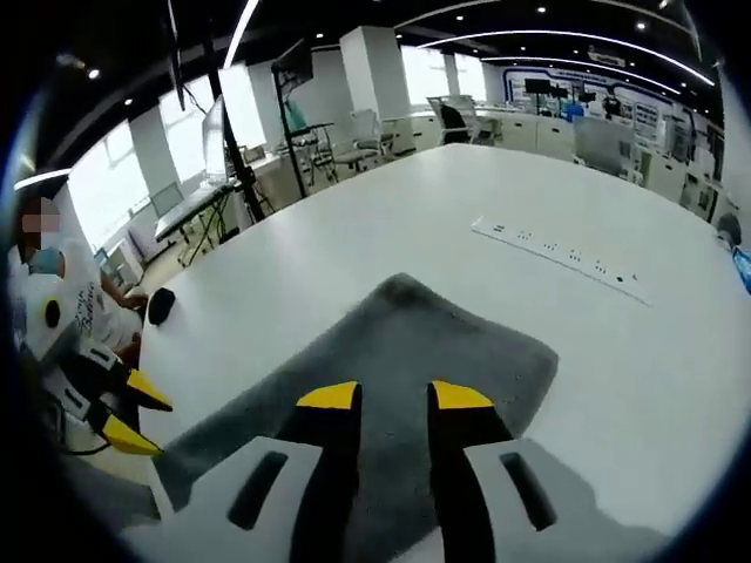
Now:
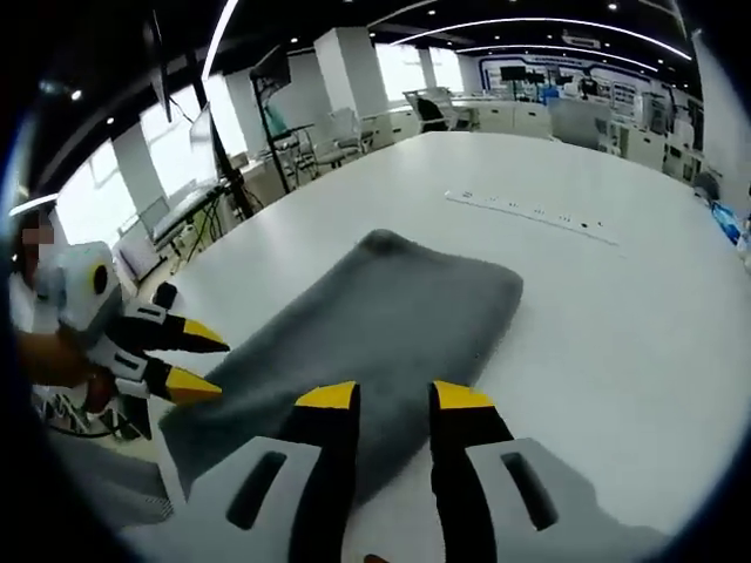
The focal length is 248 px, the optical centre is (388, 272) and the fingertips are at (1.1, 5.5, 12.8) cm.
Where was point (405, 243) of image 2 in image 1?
[430, 295]
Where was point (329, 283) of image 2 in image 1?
[338, 337]
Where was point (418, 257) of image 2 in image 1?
[443, 315]
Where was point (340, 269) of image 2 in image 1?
[353, 322]
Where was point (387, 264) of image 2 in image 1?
[407, 320]
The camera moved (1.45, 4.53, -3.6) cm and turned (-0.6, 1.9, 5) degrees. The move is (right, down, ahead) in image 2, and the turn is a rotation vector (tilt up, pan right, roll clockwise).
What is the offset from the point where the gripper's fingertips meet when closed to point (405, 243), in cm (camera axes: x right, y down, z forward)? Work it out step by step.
Same point in image 1: (430, 295)
Lens distortion: small
Corrected for the turn = (430, 295) rotated by (0.6, -1.9, -5) degrees = (423, 289)
Shift in y = 289 − 243 = 46 px
Pixels from centre = 289 − 272 = 17 px
Depth = (focal length × move down − pixels from centre × move ahead) / shift = (248 × 4.53 − 17 × (-3.6)) / 46 = (1123.44 − (-61.2)) / 46 = 1184.64 / 46 = 25.8 cm
Right of the camera = (x − centre x) × depth / focal length = (405 − 388) × 25.8 / 248 = 1.8 cm
Down from the camera = (y − centre y) × depth / focal length = (243 − 272) × 25.8 / 248 = -3.0 cm
Offset = (right, down, depth) − fingertips = (1.8, -3.0, 25.8) − (1.1, 5.5, 12.8) = (0.7, -8.5, 13.0) cm
Is that point where the fingertips would close? no
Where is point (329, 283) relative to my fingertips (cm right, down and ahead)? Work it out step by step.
Same point in image 1: (338, 337)
Lens distortion: small
Corrected for the turn = (338, 337) rotated by (0.6, -1.9, -5) degrees = (335, 339)
Shift in y = 339 − 283 = 56 px
Pixels from centre = 339 − 272 = 67 px
Depth = (focal length × move down − pixels from centre × move ahead) / shift = (248 × 4.53 − 67 × (-3.6)) / 56 = (1123.44 − (-241.2)) / 56 = 1364.64 / 56 = 24.4 cm
Right of the camera = (x − centre x) × depth / focal length = (329 − 388) × 24.4 / 248 = -5.8 cm
Down from the camera = (y − centre y) × depth / focal length = (283 − 272) × 24.4 / 248 = 1.1 cm
Offset = (right, down, depth) − fingertips = (-5.8, 1.1, 24.4) − (1.1, 5.5, 12.8) = (-6.9, -4.4, 11.6) cm
Is that point where the fingertips would close? no
